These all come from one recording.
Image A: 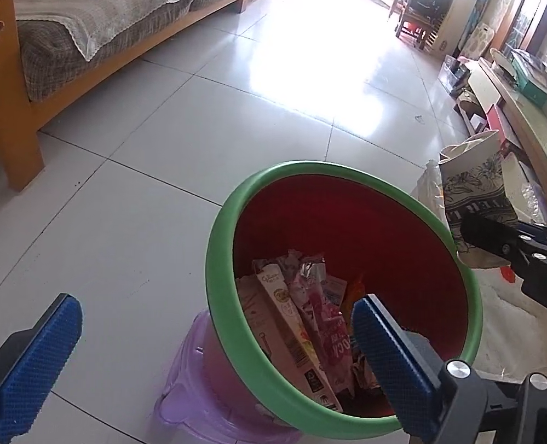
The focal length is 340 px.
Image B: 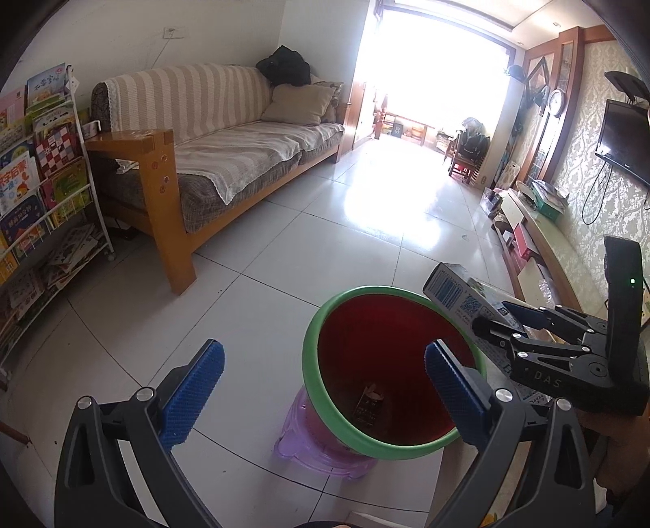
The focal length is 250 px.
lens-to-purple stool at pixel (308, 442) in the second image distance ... 0.40 m
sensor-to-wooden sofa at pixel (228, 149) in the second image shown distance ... 0.97 m
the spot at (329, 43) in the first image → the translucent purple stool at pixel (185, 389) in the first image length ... 2.11 m
